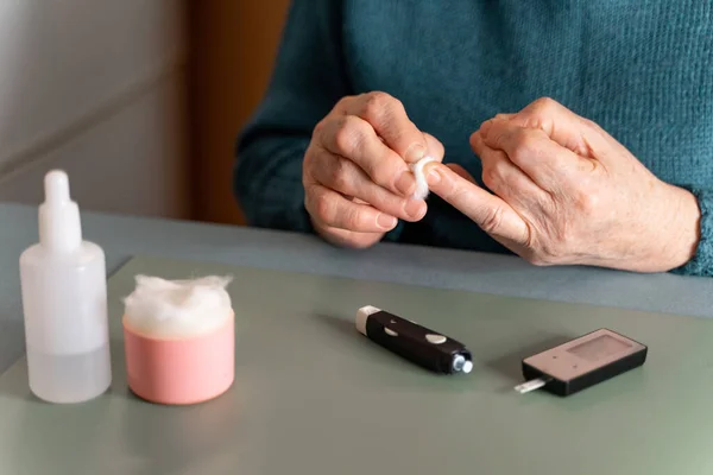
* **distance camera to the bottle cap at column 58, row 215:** 73.2cm
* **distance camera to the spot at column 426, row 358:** 81.1cm
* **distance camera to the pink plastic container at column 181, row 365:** 74.7cm
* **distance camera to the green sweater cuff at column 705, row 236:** 100.7cm
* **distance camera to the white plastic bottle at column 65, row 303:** 74.4cm
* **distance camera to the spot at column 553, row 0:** 111.7cm
